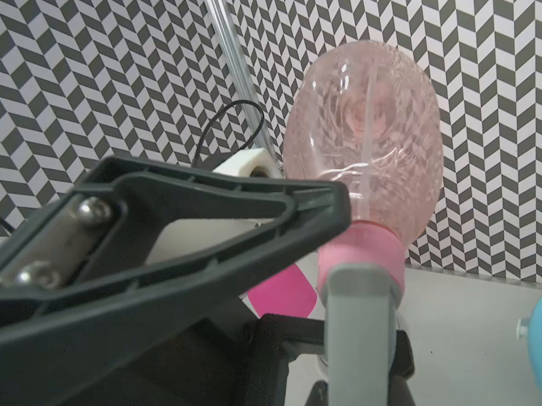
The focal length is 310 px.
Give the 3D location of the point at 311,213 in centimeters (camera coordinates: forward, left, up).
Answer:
(7.5, -1.1, -0.3)

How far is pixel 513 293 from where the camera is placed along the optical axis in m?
0.437

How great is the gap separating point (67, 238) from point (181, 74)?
67.4 centimetres

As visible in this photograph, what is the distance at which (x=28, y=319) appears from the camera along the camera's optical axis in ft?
0.236

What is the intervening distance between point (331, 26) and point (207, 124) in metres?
0.335

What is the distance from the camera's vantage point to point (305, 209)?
0.248 ft

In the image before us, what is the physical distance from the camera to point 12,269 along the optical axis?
80 millimetres

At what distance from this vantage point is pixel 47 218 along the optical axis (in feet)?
0.307

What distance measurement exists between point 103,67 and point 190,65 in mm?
161

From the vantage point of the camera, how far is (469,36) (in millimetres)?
405

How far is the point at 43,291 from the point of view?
0.242 ft

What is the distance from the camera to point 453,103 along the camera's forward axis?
45.4 centimetres

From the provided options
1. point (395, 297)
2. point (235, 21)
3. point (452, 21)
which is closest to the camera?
point (395, 297)

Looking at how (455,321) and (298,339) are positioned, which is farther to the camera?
(455,321)

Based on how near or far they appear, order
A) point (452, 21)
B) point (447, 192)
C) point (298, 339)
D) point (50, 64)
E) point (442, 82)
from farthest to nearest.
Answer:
1. point (50, 64)
2. point (447, 192)
3. point (442, 82)
4. point (452, 21)
5. point (298, 339)

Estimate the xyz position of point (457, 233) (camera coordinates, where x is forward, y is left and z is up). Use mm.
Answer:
(527, -353, -54)

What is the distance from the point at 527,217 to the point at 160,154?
2.254 feet

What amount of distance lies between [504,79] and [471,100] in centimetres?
5.0

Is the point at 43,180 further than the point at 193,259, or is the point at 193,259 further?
the point at 43,180

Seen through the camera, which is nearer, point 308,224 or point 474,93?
point 308,224

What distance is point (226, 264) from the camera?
73 mm

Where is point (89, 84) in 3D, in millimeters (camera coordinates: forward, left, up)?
(610, 296, 186)

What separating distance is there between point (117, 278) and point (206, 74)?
72.4 centimetres
